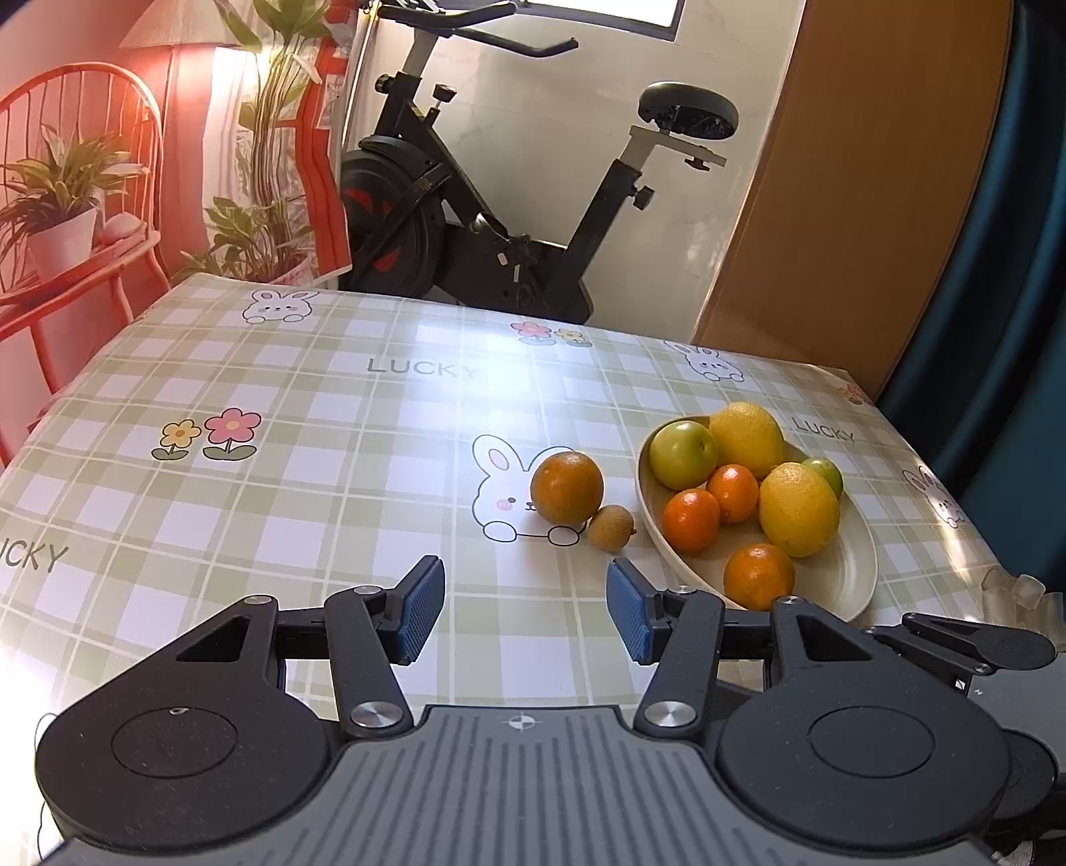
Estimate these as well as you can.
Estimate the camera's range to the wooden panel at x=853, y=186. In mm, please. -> About 484 mm.
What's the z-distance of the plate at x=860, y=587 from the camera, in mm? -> About 267 mm.
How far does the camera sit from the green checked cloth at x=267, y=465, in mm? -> About 279 mm.
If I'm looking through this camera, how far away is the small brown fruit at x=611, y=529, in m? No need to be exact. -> About 0.27 m.
